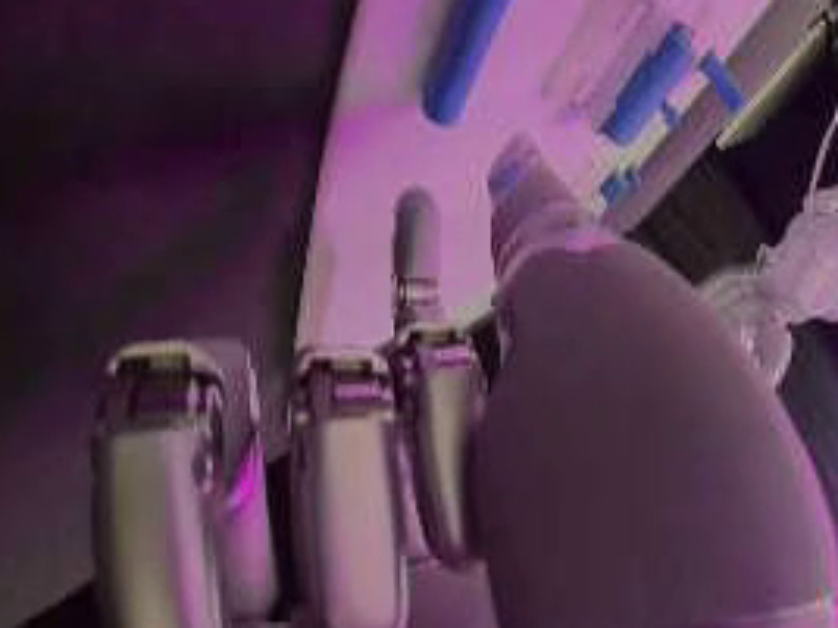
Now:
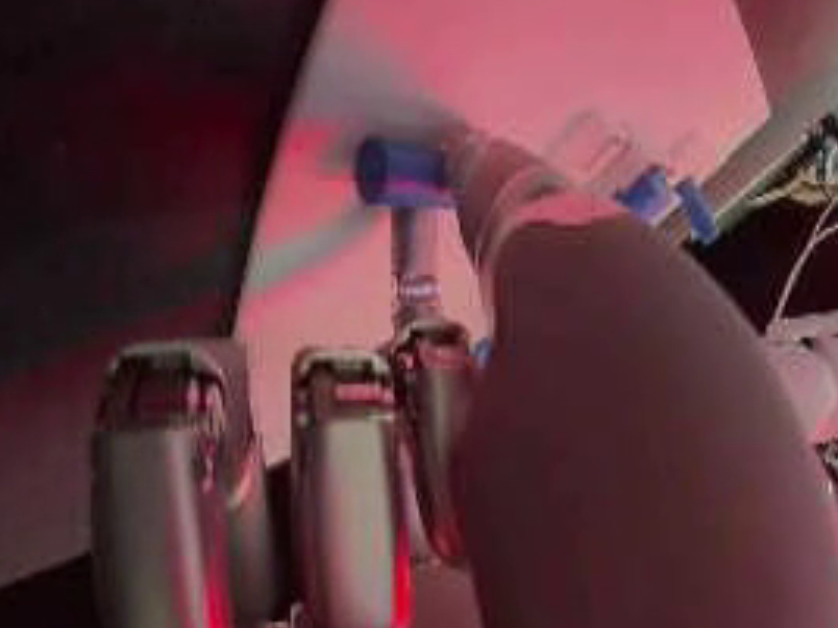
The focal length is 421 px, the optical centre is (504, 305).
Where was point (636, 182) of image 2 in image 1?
[662, 43]
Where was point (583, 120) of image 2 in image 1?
out of view
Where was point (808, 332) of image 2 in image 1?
out of view
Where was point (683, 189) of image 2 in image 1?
[708, 65]
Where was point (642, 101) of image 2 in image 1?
out of view
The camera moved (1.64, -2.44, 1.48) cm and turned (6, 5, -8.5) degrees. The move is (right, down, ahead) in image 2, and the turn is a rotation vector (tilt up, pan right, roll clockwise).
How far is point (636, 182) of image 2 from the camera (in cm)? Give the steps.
In image 1: (662, 43)
Lens distortion: too large to triangulate
Depth ≈ 18.6 cm
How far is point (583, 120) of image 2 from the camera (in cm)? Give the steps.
In image 1: out of view, so can't triangulate
Depth ≈ 15.9 cm
